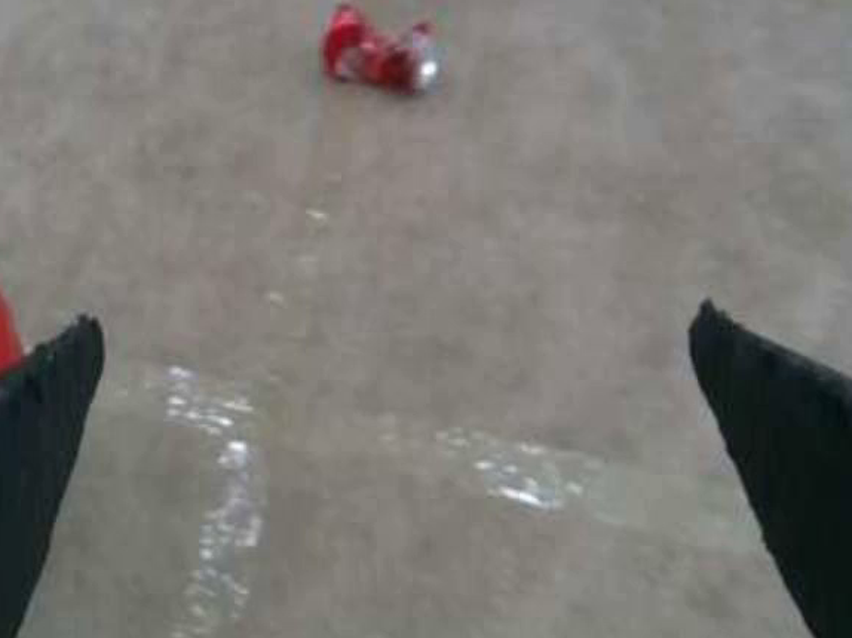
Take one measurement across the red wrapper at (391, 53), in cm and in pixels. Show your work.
True size ≈ 12.5 cm
Opposite edges: (323, 36), (438, 66)
Apparent size = √((438 - 323)² + (66 - 36)²) = 119 px
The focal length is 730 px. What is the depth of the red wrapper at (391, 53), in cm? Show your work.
Distance = focal length · true size / apparent size = 730 · 12.5 / 119 = 76.7 cm
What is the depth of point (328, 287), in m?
0.65
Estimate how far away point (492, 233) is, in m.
0.68
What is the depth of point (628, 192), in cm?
70.0
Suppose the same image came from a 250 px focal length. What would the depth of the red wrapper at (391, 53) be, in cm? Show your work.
Distance = focal length · true size / apparent size = 250 · 12.5 / 119 = 26.3 cm
